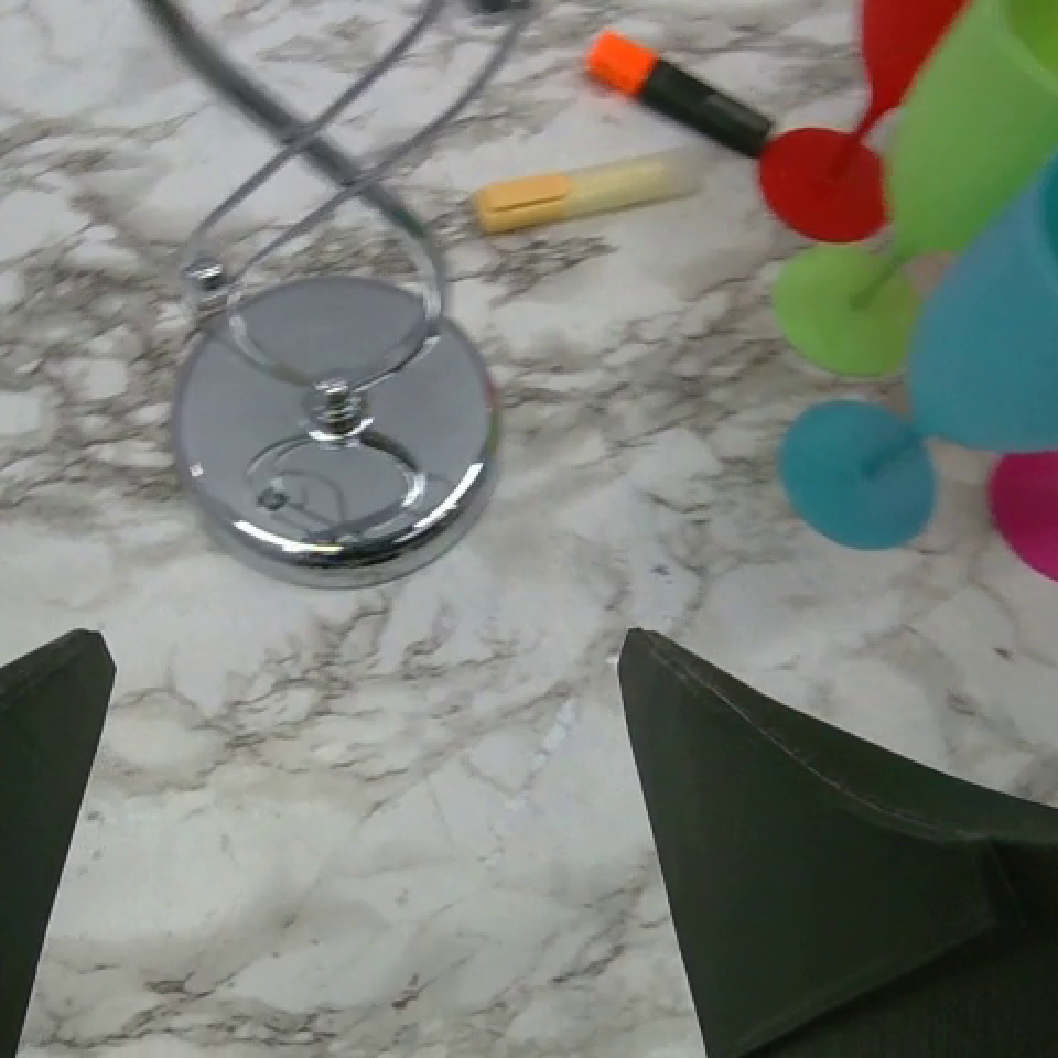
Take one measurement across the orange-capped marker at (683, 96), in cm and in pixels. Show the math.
Actual size ≈ 10.6 cm
Edges: (592, 48), (768, 140)
Size in the image = √((768 - 592)² + (140 - 48)²) = 199 px
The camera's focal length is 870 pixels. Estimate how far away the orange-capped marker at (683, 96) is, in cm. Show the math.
Depth = focal length × actual size / size in the image = 870 × 10.6 / 199 = 46.3 cm
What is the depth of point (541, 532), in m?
0.38
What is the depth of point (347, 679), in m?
0.36
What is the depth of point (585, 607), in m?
0.37
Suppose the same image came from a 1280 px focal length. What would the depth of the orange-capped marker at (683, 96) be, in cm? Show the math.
Depth = focal length × actual size / size in the image = 1280 × 10.6 / 199 = 68.2 cm
